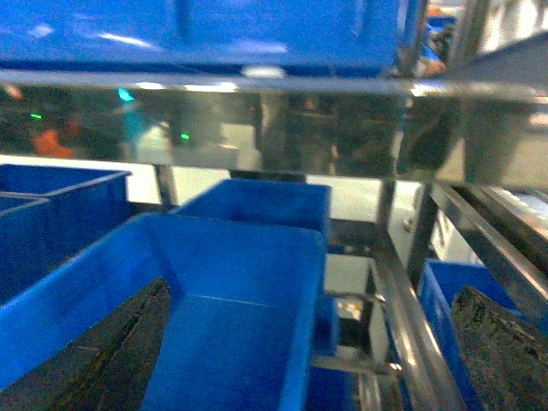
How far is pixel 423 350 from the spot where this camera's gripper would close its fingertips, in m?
0.51

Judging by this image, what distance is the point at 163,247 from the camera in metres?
0.62

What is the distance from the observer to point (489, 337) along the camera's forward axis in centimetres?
8.4

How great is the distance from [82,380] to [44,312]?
42.1 centimetres

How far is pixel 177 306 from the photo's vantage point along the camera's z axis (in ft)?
2.02

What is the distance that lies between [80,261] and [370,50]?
0.44m

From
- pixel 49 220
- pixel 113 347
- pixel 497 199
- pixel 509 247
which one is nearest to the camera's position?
pixel 113 347

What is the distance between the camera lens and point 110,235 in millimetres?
515

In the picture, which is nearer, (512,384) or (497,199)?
(512,384)

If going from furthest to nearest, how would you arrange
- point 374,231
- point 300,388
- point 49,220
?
point 374,231 > point 49,220 > point 300,388

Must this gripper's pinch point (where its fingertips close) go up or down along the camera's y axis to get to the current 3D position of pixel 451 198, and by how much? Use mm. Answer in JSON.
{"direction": "up", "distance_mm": 57}

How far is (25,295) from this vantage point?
1.236ft

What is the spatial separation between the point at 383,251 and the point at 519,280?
1.544 ft

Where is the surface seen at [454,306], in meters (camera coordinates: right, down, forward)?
(0.052, 0.028, 0.102)

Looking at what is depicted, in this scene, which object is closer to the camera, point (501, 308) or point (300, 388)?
point (501, 308)

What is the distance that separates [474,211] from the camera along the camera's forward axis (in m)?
0.64

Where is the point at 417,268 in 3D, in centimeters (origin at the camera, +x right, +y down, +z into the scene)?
(39.0, 15.3, 96.4)

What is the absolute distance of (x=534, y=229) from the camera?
49.4cm

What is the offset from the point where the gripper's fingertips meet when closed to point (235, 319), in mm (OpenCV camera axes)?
(-83, 159, 489)

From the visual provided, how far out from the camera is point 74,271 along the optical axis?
44.3cm

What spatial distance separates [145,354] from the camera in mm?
85

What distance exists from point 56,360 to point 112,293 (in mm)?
509

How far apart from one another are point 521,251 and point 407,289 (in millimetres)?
224

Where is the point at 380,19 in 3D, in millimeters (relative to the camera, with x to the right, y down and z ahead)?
(52, -100, 174)

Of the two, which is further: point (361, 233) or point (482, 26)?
point (361, 233)

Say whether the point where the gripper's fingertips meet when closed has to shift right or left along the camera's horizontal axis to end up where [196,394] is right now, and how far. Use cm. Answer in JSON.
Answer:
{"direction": "left", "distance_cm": 11.9}

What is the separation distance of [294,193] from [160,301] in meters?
0.92
